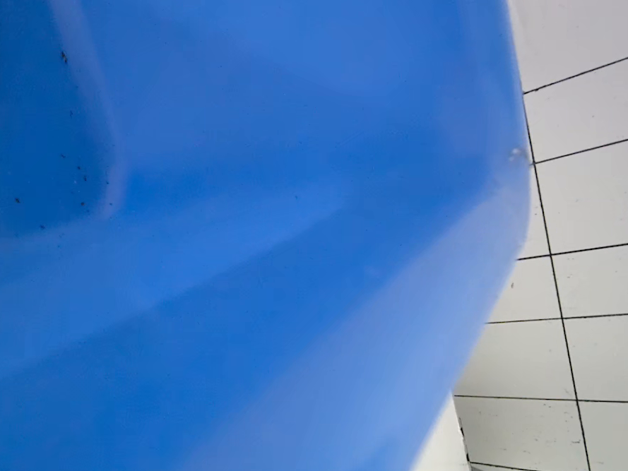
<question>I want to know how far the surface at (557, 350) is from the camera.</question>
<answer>That's 50.7 cm.</answer>
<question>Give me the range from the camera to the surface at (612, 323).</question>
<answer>Looks like 48.3 cm.</answer>
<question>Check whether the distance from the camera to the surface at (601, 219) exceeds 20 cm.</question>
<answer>yes</answer>
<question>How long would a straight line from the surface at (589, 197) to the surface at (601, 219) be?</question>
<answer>Roughly 2.0 cm.</answer>
